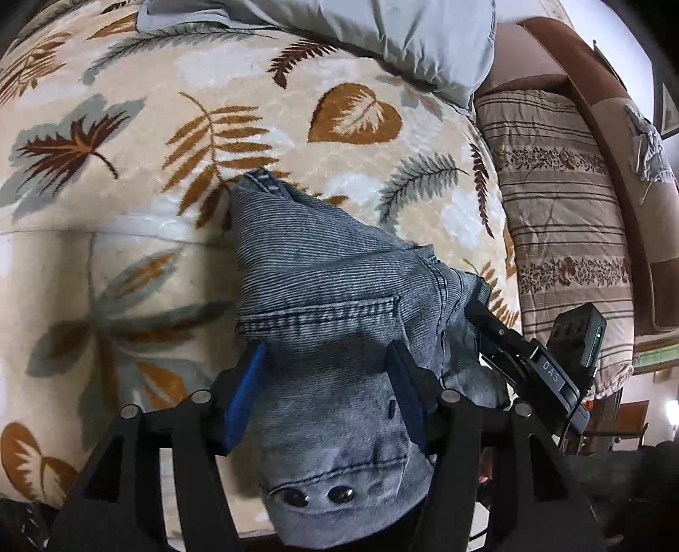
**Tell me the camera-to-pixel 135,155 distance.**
approximately 14.9 centimetres

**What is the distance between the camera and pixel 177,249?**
approximately 15.8 centimetres

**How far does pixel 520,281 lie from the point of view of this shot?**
approximately 39.4 centimetres

